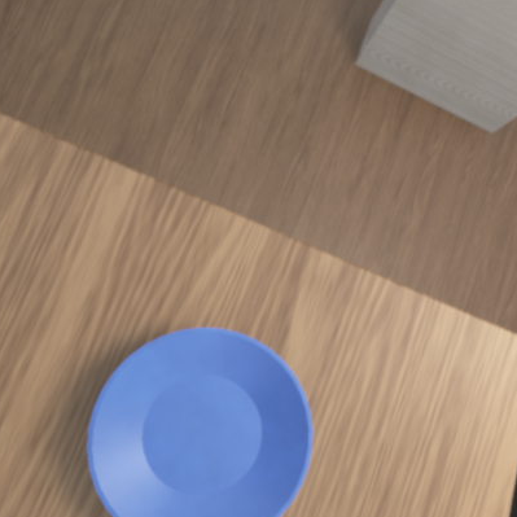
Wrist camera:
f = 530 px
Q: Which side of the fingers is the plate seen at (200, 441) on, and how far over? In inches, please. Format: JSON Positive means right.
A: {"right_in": -2.3}
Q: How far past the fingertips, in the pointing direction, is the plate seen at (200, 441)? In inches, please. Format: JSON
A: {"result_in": 9.6}
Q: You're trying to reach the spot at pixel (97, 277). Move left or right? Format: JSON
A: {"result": "left"}
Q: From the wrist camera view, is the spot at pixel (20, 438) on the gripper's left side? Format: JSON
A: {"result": true}
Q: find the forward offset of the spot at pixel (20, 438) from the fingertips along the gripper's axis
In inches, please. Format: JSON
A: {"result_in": 8.8}
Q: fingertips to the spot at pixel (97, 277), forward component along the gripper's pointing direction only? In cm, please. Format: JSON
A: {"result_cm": 28.3}
